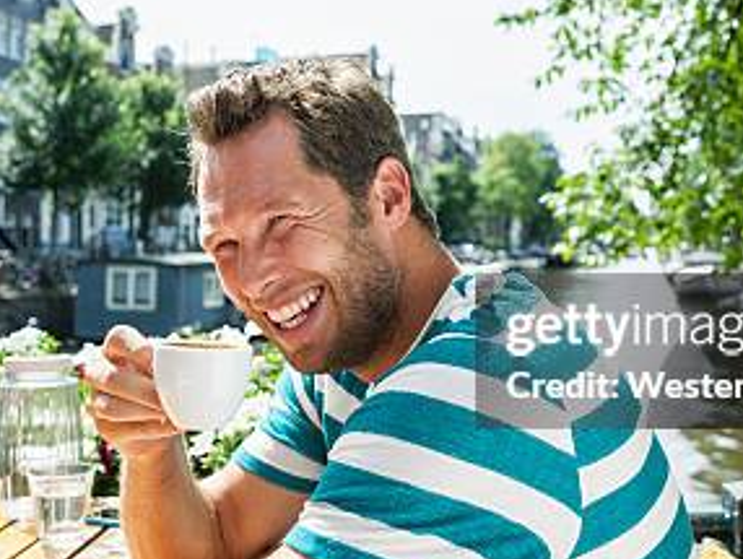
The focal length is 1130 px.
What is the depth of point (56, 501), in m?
2.293
